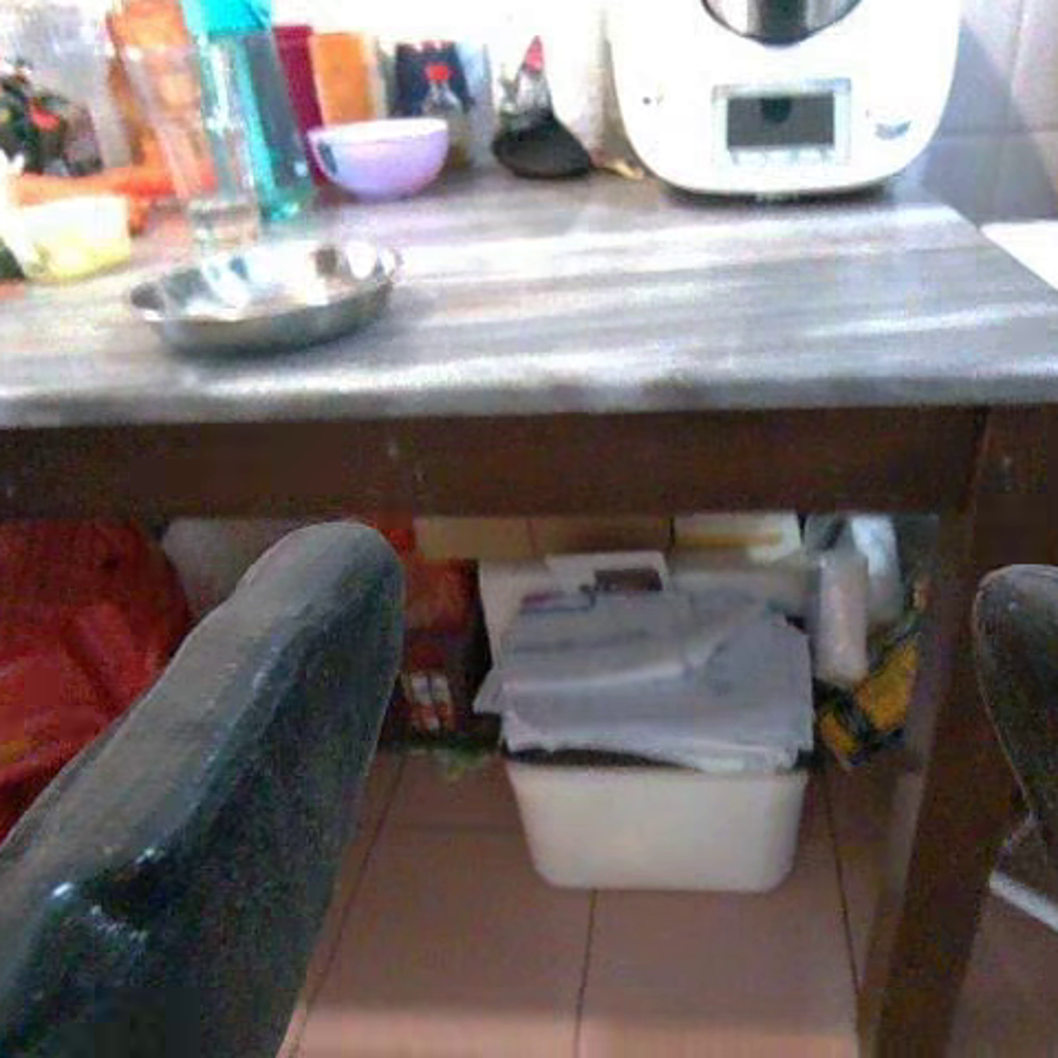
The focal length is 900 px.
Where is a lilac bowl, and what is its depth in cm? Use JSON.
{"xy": [375, 159], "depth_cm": 86.1}
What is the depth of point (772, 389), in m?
0.436
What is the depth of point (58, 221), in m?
0.663
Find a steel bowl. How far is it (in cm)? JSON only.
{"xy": [263, 285], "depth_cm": 57.8}
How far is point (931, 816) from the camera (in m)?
0.626
